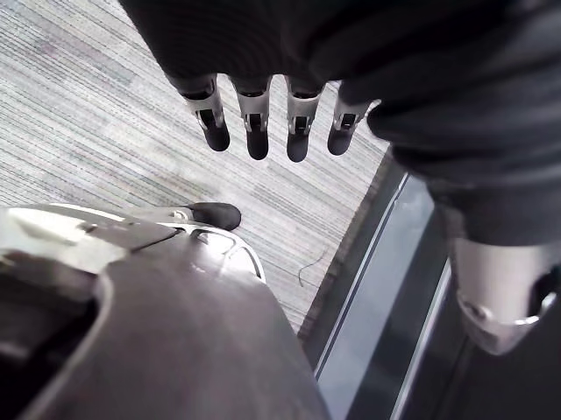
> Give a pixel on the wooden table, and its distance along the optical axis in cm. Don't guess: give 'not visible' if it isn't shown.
not visible
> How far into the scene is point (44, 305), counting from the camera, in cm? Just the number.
8
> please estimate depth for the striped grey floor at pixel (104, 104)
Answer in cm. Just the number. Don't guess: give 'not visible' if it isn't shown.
51
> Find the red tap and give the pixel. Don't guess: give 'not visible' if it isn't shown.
not visible
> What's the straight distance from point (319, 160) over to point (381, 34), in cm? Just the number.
61
